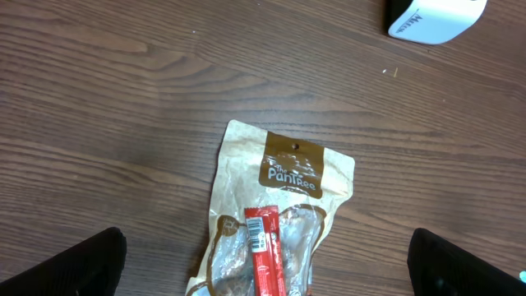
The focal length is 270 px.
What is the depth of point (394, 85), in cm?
33.8
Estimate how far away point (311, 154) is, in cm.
29.8
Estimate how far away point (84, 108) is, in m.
0.259
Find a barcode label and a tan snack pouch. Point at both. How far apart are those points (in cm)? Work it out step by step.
Barcode label: at (255, 222), depth ≈ 26.4 cm
Tan snack pouch: at (278, 171), depth ≈ 27.6 cm
Offset in the image plane ≈ 5.5 cm
Depth offset = 27.6 − 26.4 = 1.2 cm
Distance = √(offset in the image plane² + depth offset²) = √(5.5² + 1.2²) = 5.6 cm
